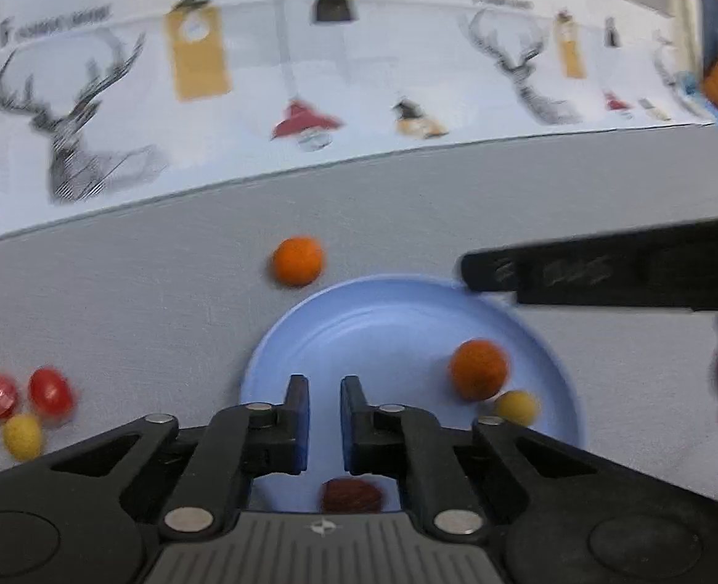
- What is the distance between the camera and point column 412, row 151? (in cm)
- 49 centimetres
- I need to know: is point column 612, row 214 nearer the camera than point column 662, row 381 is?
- No
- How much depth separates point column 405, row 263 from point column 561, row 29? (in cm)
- 28 centimetres
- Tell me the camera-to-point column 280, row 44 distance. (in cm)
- 46 centimetres
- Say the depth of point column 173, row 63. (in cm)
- 42 centimetres
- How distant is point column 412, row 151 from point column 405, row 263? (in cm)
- 18 centimetres
